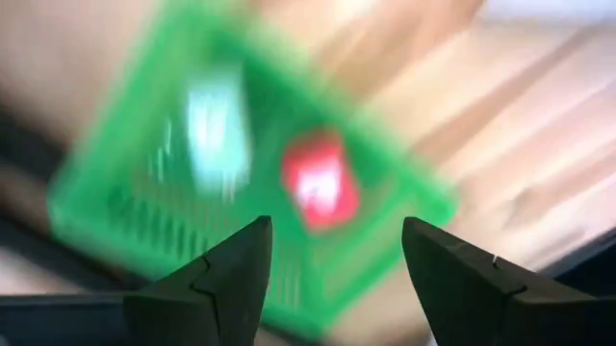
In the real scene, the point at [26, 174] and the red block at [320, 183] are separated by sixteen centimetres, point to point.
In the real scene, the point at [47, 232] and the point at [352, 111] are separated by twenty centimetres, point to point.
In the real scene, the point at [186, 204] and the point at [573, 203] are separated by thirty-one centimetres, point to point.
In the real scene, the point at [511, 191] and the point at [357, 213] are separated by thirteen centimetres, point to point.
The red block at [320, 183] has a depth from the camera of twenty centimetres.
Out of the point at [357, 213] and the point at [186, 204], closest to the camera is the point at [186, 204].
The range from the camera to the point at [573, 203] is twenty-six centimetres.
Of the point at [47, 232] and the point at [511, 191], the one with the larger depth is the point at [511, 191].
